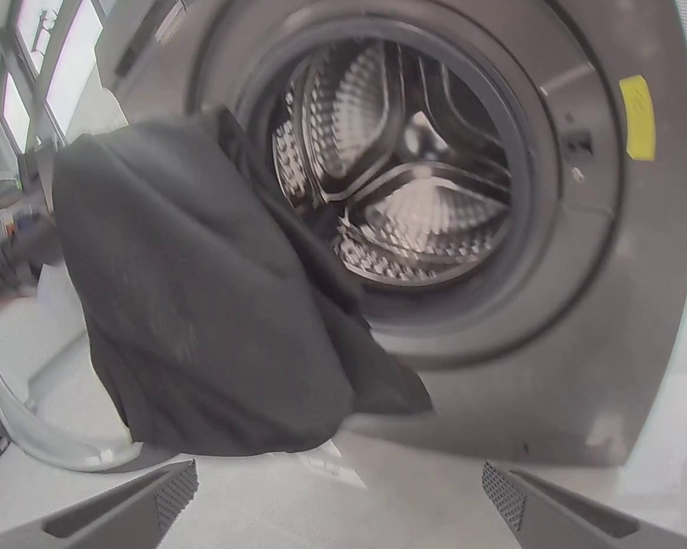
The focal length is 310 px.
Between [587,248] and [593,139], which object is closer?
[593,139]

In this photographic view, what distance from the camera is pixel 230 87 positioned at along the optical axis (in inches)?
11.50

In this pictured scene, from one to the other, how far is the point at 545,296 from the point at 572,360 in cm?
8.5

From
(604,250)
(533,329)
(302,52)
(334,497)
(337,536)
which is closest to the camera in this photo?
(604,250)

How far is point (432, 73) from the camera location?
1.443ft

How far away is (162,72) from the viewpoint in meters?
0.300

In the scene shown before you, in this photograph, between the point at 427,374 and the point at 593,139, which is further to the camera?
the point at 427,374

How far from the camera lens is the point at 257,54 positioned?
0.259 meters

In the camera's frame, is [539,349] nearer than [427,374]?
Yes

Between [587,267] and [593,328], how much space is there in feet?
0.219

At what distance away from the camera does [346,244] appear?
26.20 inches

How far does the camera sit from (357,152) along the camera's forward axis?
23.05 inches

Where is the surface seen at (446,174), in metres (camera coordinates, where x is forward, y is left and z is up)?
(0.522, -0.182, 0.179)

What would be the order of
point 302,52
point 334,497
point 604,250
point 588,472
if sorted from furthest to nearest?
point 334,497 → point 588,472 → point 302,52 → point 604,250

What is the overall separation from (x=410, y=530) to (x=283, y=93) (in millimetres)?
640

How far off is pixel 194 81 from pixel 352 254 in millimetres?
434

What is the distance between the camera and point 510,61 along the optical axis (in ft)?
0.603

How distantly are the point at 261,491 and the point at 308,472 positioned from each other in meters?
0.117

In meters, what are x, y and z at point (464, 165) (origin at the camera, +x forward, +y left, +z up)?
(0.499, -0.206, 0.188)

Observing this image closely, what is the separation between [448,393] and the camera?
1.257 ft

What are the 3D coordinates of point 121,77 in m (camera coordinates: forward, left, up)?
(0.327, 0.300, 0.281)

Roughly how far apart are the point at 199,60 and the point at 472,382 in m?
0.488

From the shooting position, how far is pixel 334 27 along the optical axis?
0.708ft
